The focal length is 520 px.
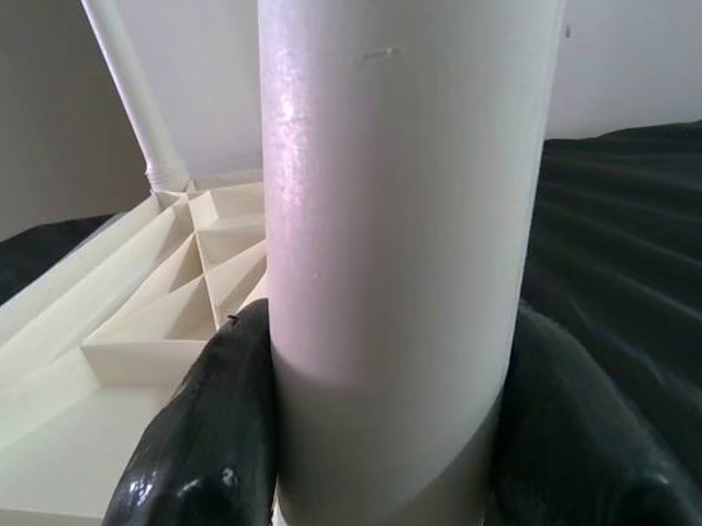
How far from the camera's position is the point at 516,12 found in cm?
5.6

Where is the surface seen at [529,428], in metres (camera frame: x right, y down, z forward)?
(0.023, 0.021, 0.066)

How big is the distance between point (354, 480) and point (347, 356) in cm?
1.9

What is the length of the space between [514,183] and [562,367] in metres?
0.025

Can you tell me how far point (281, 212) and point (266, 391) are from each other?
0.080 ft

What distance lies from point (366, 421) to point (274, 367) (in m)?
0.016

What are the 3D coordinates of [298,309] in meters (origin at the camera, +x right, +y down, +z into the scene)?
(-0.007, 0.006, 0.066)

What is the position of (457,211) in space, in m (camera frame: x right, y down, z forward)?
(0.012, -0.006, 0.059)

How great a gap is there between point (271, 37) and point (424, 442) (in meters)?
0.054

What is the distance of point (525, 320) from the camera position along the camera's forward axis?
0.249ft

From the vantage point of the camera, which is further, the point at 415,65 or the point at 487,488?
the point at 487,488

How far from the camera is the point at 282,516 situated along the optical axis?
0.263ft

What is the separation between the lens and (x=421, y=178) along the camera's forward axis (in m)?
0.058

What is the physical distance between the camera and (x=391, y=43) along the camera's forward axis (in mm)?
55

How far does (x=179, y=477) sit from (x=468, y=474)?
0.127 ft

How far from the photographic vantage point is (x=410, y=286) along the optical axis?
6.0cm

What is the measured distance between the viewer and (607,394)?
6.3cm

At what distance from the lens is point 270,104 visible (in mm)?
65

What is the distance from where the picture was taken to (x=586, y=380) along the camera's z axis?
0.212ft
